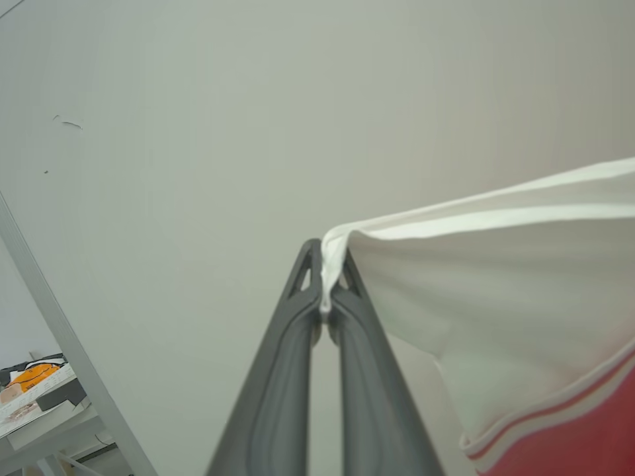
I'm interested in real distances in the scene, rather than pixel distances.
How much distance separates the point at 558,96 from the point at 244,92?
14.69 inches

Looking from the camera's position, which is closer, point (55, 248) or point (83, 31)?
point (83, 31)

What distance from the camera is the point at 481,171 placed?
0.400 meters

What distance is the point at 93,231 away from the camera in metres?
0.402

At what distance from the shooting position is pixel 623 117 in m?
0.391

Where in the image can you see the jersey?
[549, 298]

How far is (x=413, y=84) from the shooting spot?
36.1 cm

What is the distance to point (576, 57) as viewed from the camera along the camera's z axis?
37.2 cm

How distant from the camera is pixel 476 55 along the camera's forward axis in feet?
1.188

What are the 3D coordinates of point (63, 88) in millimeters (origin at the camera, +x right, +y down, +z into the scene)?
(-301, -177, 358)

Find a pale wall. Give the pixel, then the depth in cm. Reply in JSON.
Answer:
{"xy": [217, 132], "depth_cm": 36.1}

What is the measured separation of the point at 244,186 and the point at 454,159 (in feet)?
0.835

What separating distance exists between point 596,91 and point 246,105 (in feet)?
1.390

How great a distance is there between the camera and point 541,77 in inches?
14.68

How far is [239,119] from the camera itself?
1.176 feet

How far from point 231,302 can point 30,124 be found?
0.329m

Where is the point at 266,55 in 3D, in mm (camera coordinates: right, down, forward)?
(-57, -203, 349)
